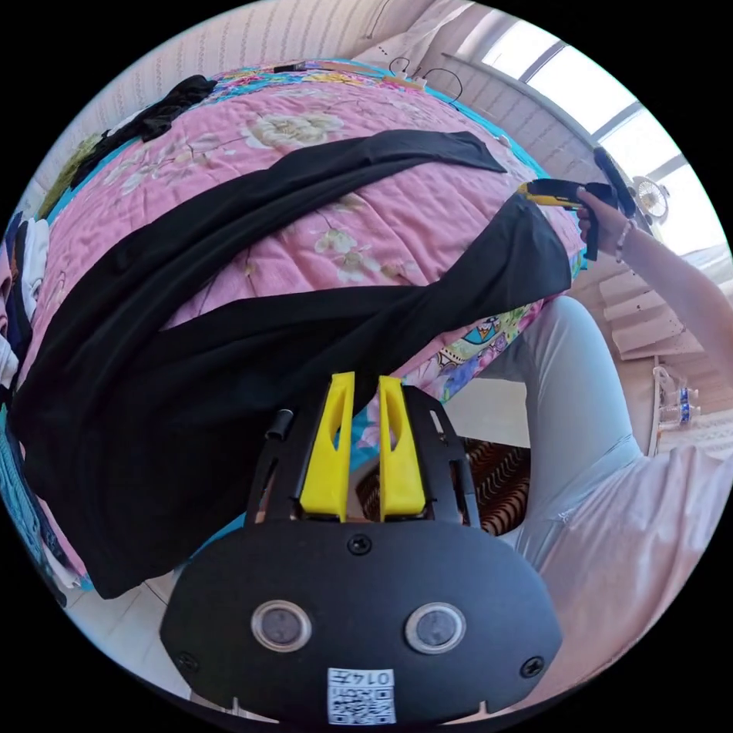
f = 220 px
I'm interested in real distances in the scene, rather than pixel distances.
Q1. Measure the straight-line distance from the spot at pixel (298,267) to the spot at pixel (250,307).
A1. 0.049 meters.

Q2. Quick one: the spot at pixel (310,353) or the spot at pixel (452,233), which is farther out from the camera?
A2. The spot at pixel (452,233).

Q3. How far back from the lens is the spot at pixel (267,270)?
A3. 0.148 meters.

Q4. Tell me the distance between the spot at pixel (310,353) and the spot at pixel (267,270).
A4. 0.074 meters.

Q5. Is it the case that the spot at pixel (298,267) is closer to the camera than the spot at pixel (401,225)? Write 1 for yes and 0 for no.
A5. 1

Q6. For this image, determine the depth of the spot at pixel (311,232).
A6. 0.162 meters.

